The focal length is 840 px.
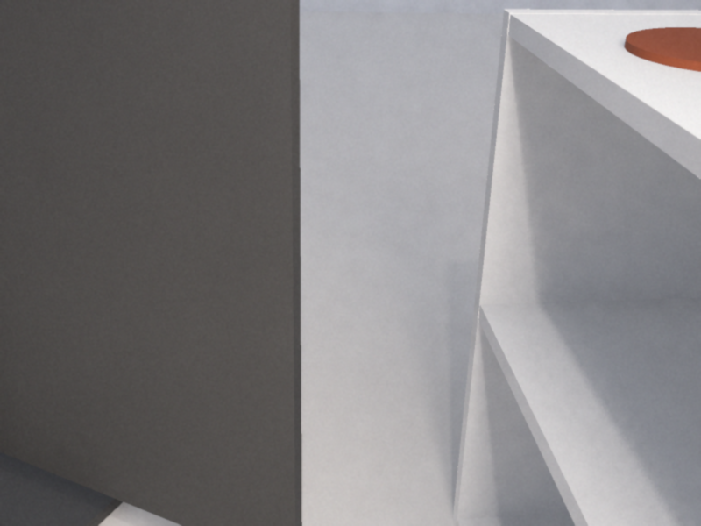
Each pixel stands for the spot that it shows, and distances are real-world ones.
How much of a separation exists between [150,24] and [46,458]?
32.5 centimetres

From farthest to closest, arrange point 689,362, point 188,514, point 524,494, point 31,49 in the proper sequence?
point 524,494
point 188,514
point 689,362
point 31,49

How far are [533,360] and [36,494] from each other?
15.89 inches

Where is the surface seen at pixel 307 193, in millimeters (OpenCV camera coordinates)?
(-65, -104, 1252)

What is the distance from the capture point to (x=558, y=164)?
20.10 inches

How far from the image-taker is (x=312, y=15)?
101.56 inches

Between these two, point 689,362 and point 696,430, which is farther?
point 689,362

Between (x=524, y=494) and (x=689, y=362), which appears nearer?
(x=689, y=362)

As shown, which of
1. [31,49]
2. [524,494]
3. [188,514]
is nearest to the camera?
[31,49]

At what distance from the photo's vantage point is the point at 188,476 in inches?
20.13

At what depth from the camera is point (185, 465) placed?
1.669ft

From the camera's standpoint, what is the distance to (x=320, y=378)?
2.678 ft

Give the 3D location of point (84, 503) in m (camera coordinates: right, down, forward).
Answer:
(-0.204, 0.184, 0.641)

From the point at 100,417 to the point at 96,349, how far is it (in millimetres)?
52

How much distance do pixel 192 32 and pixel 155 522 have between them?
40.4cm

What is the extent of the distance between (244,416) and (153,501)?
118 millimetres

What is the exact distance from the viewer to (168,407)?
0.49 meters

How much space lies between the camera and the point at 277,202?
15.73 inches

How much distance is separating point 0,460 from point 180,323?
0.32 metres

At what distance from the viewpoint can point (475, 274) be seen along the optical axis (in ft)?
3.36

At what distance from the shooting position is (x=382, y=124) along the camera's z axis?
157.1 centimetres

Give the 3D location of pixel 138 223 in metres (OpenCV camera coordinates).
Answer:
(-0.113, -0.021, 0.446)
